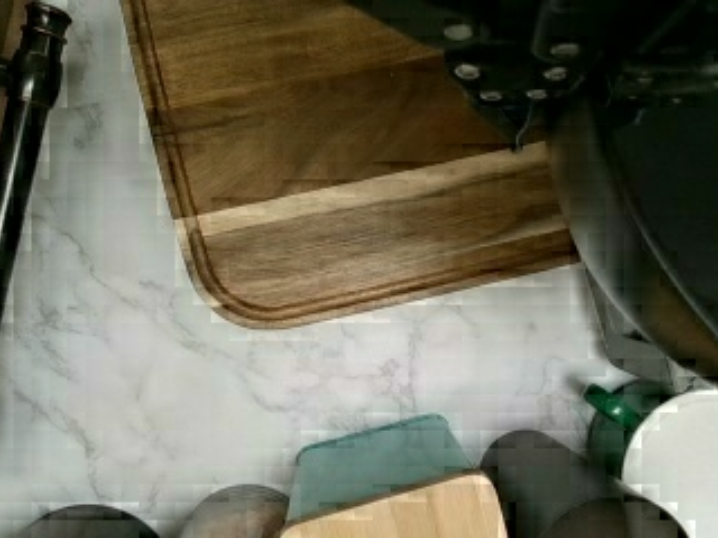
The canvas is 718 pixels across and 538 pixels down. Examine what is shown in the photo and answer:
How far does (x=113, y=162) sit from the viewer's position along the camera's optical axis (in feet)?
1.608

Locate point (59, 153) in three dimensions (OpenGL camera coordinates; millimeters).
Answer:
(-204, 79, -490)

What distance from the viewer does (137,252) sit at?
0.492 m

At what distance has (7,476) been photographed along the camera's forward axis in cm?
50.3

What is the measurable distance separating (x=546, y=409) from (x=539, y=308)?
0.242 ft

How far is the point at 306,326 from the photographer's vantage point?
1.617 feet

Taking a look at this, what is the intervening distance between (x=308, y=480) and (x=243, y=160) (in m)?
0.215

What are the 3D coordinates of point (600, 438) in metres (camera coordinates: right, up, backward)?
(0.167, -0.118, -0.472)

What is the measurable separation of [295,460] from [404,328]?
0.400 ft

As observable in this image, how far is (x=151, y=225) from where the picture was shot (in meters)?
0.491

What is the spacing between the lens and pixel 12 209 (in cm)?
41.6

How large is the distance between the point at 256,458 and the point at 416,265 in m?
0.177

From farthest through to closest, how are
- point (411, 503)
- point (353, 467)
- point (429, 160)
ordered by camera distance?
point (429, 160) > point (353, 467) > point (411, 503)

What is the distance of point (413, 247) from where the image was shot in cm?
48.3

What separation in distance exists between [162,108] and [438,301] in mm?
230

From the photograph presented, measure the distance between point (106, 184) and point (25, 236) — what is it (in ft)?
0.212

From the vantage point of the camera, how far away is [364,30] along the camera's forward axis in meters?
0.476

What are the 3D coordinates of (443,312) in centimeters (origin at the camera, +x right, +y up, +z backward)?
(6.0, -3.1, -49.2)

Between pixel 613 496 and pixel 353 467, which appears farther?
pixel 353 467

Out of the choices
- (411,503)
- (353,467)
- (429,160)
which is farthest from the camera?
(429,160)

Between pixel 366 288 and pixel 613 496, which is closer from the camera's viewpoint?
pixel 613 496

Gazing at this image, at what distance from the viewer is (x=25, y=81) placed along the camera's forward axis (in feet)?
1.329

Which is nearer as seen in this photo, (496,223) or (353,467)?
(353,467)
